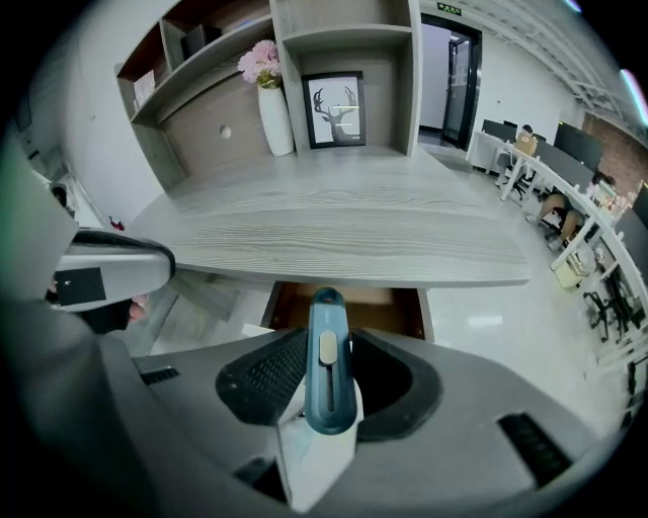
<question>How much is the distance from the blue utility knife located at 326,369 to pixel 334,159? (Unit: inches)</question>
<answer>13.4</answer>
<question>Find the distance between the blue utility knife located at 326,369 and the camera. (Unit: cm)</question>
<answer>9.7</answer>
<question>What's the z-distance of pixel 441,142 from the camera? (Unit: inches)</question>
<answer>81.9</answer>
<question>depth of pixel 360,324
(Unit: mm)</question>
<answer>194</answer>
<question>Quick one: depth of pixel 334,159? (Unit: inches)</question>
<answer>11.2</answer>
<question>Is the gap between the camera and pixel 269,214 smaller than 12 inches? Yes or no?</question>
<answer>Yes</answer>
